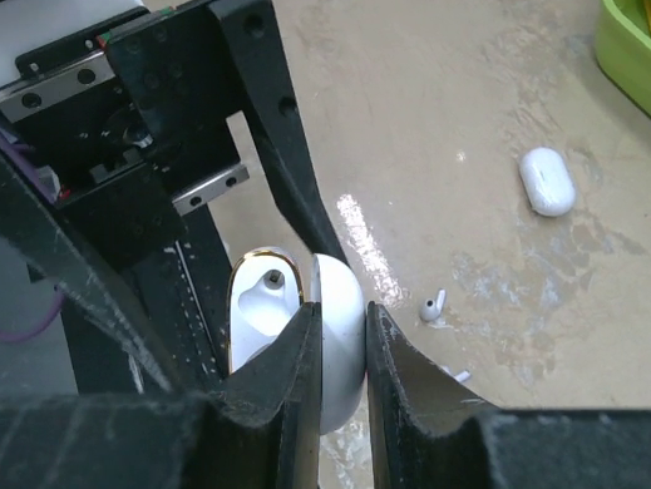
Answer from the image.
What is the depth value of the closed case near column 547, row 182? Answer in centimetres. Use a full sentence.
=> Relative to the camera, the closed case near column 547, row 182 sits at a depth of 42.5 cm.
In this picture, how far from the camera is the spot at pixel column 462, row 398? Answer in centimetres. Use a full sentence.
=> The camera depth at the spot at pixel column 462, row 398 is 7.5 cm.
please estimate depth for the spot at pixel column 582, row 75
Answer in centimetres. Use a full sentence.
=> The z-distance from the camera to the spot at pixel column 582, row 75 is 49.6 cm.
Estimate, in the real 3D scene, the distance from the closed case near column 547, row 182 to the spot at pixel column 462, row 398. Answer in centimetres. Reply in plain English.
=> Straight-line distance, the closed case near column 547, row 182 to the spot at pixel column 462, row 398: 39.9 cm.
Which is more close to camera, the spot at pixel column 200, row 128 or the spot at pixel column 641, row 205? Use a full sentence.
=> Between the spot at pixel column 641, row 205 and the spot at pixel column 200, row 128, the nearer to the camera turns out to be the spot at pixel column 200, row 128.
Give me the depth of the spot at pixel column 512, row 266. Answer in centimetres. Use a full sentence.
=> The estimated depth of the spot at pixel column 512, row 266 from the camera is 42.2 cm.
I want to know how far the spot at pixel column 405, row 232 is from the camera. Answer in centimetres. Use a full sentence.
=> Seen from the camera, the spot at pixel column 405, row 232 lies at a depth of 44.4 cm.
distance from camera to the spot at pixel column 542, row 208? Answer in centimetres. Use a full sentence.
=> The camera is separated from the spot at pixel column 542, row 208 by 42.5 cm.
